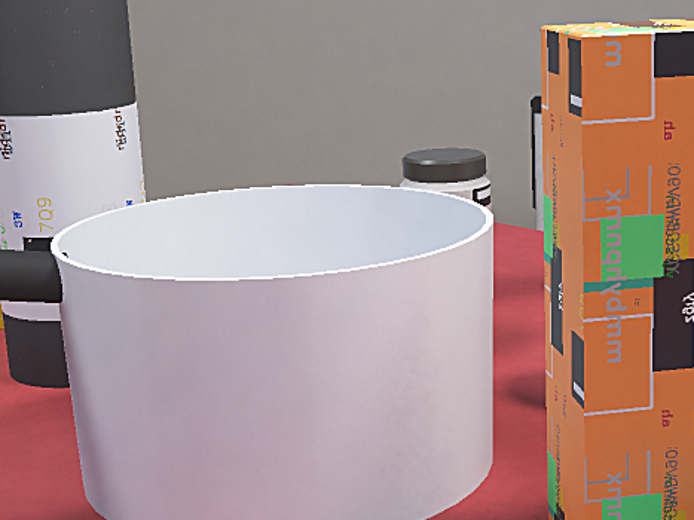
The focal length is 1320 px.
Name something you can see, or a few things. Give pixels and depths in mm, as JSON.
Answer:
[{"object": "pot", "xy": [245, 361], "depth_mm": 520}]

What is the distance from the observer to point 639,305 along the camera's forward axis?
475 mm

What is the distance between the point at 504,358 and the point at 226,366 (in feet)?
0.929

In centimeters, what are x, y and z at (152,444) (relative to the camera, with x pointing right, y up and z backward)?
(-7.9, -7.6, -54.3)

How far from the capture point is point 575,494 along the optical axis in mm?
502

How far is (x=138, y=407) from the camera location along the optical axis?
0.542m

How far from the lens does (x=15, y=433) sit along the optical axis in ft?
2.270

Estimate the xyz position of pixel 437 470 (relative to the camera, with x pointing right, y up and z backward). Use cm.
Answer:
(3.9, -8.9, -56.0)

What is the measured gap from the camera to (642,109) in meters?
0.459

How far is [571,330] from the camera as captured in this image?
19.33 inches

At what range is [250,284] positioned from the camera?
1.678 ft

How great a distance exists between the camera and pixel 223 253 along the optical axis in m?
0.703
